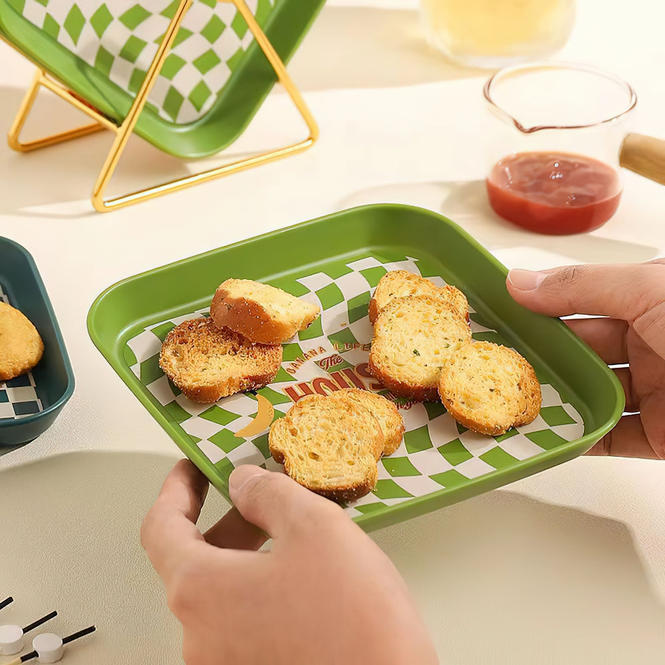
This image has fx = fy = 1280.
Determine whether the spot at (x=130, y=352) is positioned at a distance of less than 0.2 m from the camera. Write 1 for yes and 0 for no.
0
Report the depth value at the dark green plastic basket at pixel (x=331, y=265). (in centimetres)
58.6 cm
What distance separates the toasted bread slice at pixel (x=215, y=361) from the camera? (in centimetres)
51.6 cm
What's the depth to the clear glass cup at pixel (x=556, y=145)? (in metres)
0.682 m
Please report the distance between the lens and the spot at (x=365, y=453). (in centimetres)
47.7 cm
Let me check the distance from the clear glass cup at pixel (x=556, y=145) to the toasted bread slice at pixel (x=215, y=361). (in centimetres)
26.0 cm
